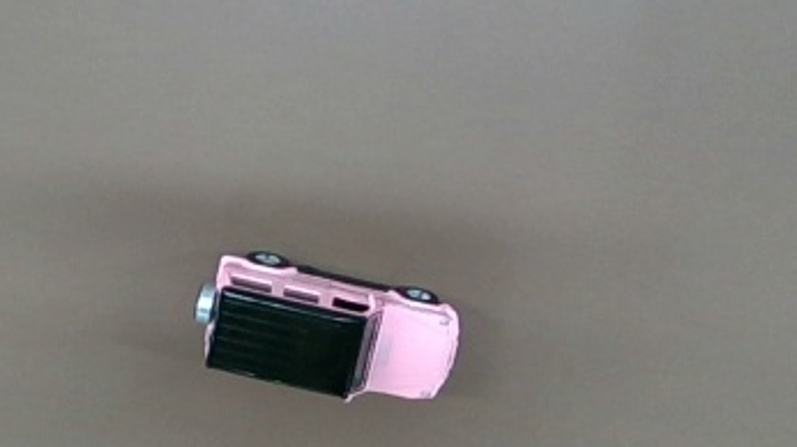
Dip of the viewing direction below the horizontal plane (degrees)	75
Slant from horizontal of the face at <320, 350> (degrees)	1
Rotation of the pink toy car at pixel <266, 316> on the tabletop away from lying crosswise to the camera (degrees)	14
